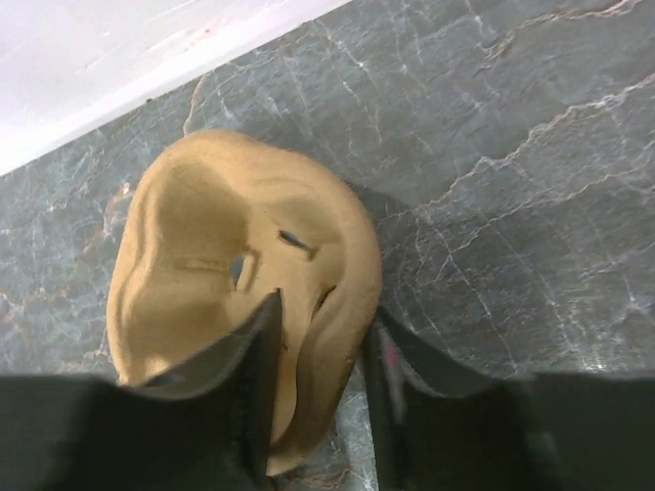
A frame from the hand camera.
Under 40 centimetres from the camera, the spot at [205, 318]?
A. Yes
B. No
A
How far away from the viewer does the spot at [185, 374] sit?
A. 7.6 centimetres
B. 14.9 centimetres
A
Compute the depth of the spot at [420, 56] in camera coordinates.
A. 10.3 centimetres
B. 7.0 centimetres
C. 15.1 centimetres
C
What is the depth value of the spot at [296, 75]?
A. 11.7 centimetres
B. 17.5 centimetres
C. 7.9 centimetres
B
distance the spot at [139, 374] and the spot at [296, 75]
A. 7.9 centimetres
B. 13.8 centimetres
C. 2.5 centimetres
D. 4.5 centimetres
B
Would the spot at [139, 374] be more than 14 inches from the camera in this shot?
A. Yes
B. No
B
